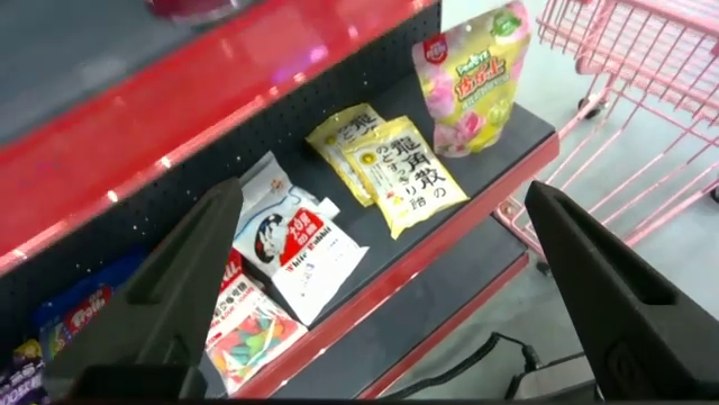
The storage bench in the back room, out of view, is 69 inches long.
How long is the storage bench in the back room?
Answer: The storage bench is 69 inches long.
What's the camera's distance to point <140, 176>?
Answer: Approximately 17.1 centimetres.
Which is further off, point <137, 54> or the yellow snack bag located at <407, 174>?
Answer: Farther: the yellow snack bag located at <407, 174>
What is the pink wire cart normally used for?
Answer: Carrying shopping around a store
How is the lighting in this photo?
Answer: Bright, with shiny reflections on the red shelf edge
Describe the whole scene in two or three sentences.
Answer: A gripper with two dark fingers is reaching toward a store-style shelf with red edges and a black perforated back panel. Several colourful packets, many with Japanese writing, lie or stand on the shelf. A pink wire shopping cart stands on the pale floor to the right.
